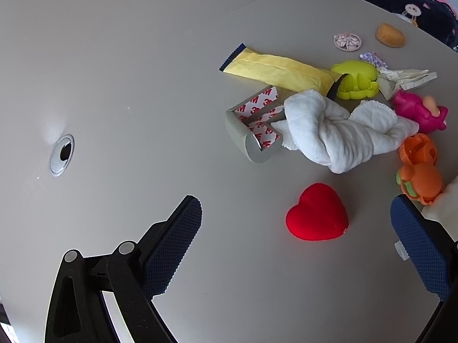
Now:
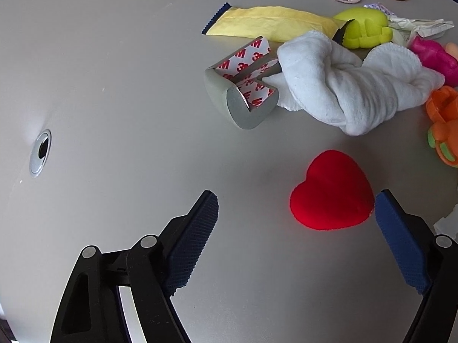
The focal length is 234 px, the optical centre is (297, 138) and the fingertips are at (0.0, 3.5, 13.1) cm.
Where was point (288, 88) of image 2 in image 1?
[290, 134]
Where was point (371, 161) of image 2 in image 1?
[349, 192]
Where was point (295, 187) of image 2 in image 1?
[290, 209]
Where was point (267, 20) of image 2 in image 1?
[276, 69]
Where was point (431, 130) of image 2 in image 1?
[399, 171]
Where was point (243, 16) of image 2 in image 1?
[256, 61]
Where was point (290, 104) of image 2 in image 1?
[291, 145]
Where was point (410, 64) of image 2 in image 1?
[387, 118]
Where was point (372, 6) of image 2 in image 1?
[367, 56]
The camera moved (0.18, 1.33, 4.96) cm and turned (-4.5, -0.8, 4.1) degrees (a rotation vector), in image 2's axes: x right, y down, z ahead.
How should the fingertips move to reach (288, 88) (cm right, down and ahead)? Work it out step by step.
In image 1: (290, 134)
Lens distortion: small
With the camera's turn undone = (290, 134) rotated by (4.5, 0.8, -4.1) degrees = (292, 116)
Parallax in y = 116 − 88 = 28 px
Pixels from centre = 116 − 138 = -22 px
Depth = (focal length × move down − pixels from centre × move ahead) ÷ parallax = (234 × 1.33 − (-22) × 4.96) ÷ 28 = (311.22 − (-109.12)) ÷ 28 = 420.34 ÷ 28 = 15.0 cm
Right of the camera = (x − centre x) × depth ÷ focal length = (288 − 297) × 15.0 ÷ 234 = -0.6 cm
Down from the camera = (y − centre y) × depth ÷ focal length = (88 − 138) × 15.0 ÷ 234 = -3.2 cm
Offset = (right, down, depth) − fingertips = (-0.6, -3.2, 15.0) − (0.0, 3.5, 13.1) = (-0.6, -6.7, 1.9) cm
Would the fingertips close on that exact spot? no
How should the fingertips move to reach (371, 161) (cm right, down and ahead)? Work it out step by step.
In image 1: (349, 192)
Lens distortion: too large to triangulate
Depth ≈ 15.3 cm
Right of the camera ≈ 5.0 cm
Down from the camera ≈ 1.6 cm
Offset = (right, down, depth) − fingertips = (5.0, 1.6, 15.3) − (0.0, 3.5, 13.1) = (5.0, -1.9, 2.2) cm
Would the fingertips close on that exact spot? no
